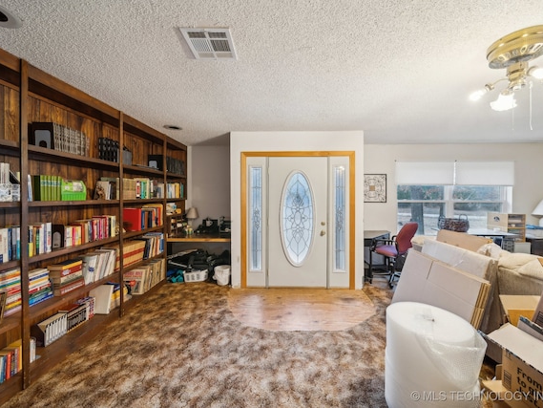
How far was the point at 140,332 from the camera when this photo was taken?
226 cm

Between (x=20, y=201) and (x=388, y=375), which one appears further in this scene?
(x=20, y=201)

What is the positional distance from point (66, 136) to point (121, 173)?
60 centimetres

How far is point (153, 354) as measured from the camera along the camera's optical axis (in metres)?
1.94

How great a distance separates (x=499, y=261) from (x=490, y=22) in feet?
5.76

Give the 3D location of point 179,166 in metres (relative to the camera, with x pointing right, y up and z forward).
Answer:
(-1.62, 0.66, 3.93)

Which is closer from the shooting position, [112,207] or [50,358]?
[50,358]

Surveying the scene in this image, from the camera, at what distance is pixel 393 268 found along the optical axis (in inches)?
129

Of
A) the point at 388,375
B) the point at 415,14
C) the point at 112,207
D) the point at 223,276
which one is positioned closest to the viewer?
the point at 415,14

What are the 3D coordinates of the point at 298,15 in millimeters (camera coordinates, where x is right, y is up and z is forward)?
(145, 1000, 1152)

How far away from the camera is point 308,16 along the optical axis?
115 centimetres

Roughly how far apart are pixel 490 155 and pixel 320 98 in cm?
396

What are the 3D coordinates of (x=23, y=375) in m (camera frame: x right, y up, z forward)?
(-1.77, -1.23, 1.62)

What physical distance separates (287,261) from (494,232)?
11.2ft

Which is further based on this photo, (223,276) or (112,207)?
(223,276)

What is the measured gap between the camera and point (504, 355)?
1.13 m

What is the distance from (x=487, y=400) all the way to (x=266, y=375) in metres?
1.52

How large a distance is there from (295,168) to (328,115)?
0.92 metres

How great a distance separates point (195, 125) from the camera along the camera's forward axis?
299 cm

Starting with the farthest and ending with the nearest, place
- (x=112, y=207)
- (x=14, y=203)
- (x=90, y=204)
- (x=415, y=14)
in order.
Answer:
(x=112, y=207)
(x=90, y=204)
(x=14, y=203)
(x=415, y=14)

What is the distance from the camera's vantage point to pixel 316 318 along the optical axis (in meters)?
2.43

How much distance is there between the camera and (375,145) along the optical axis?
4.06 metres

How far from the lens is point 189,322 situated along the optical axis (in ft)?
7.91
